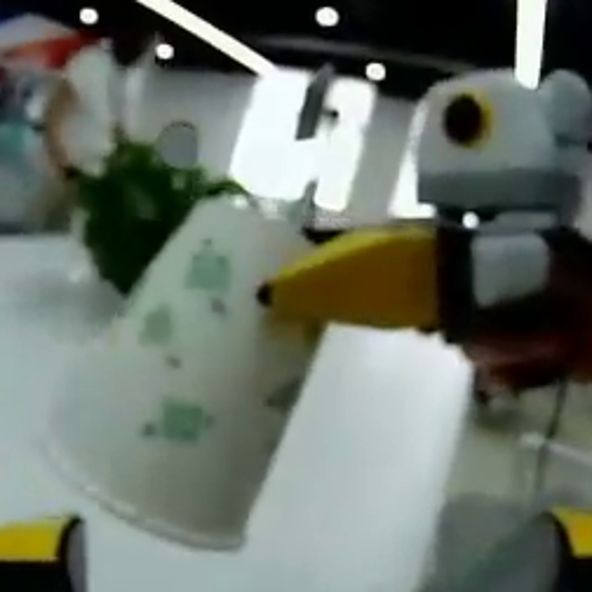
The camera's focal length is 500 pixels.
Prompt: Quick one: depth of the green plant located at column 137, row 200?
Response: 73.2 centimeters

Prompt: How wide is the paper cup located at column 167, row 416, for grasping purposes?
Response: 5.0 centimeters

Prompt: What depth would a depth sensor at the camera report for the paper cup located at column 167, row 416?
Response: 11.1 centimeters

